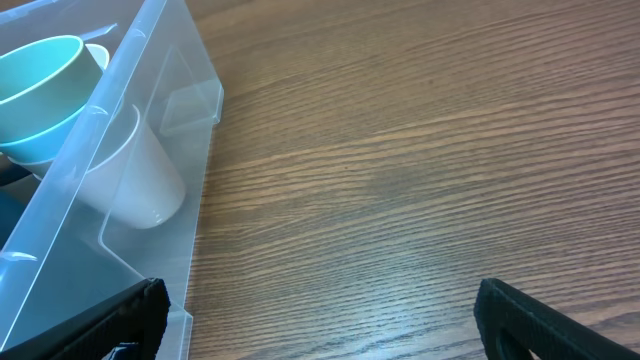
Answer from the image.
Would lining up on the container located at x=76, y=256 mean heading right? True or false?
false

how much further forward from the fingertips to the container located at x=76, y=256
about 1.5 in

